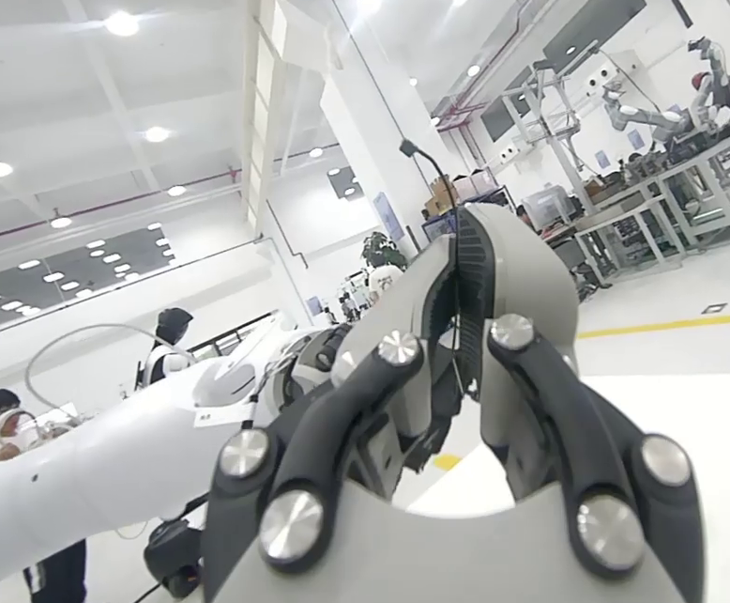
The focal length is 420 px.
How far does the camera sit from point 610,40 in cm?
469.9

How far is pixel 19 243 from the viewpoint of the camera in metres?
6.229

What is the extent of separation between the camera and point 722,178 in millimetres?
3106

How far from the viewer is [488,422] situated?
9.4 centimetres

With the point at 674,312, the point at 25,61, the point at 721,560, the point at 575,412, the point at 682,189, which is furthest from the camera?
the point at 25,61

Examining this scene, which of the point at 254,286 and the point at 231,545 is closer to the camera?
the point at 231,545

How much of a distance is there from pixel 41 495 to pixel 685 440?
61.1 cm

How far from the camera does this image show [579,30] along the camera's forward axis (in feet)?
16.214

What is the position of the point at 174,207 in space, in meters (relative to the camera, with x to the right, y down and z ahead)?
(-2.593, -1.407, 6.469)

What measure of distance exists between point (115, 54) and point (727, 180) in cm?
573.9

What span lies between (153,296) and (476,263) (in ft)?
22.528

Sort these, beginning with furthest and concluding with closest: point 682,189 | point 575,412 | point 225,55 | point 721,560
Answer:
1. point 225,55
2. point 682,189
3. point 721,560
4. point 575,412

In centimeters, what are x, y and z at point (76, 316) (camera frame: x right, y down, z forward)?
(-350.0, 7.2, 631.7)

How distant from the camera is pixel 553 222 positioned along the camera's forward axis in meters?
4.151

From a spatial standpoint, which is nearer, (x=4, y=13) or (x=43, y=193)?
(x=4, y=13)

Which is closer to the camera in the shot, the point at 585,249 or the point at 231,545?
the point at 231,545

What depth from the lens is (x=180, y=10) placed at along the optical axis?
3758mm

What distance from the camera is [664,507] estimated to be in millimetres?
61

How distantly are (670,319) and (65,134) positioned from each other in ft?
19.195

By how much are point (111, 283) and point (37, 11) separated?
358.5 centimetres

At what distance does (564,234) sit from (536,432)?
4.499m

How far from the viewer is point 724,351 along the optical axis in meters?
1.757

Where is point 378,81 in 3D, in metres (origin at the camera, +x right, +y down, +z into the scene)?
(0.133, -2.061, 3.680)
